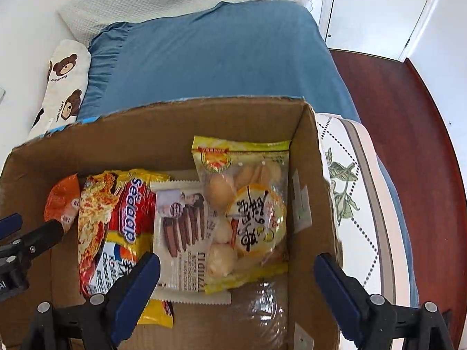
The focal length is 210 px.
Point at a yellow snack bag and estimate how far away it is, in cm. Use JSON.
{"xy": [244, 177], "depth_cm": 16.0}
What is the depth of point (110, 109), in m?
0.735
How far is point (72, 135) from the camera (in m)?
0.143
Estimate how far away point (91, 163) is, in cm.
19.1
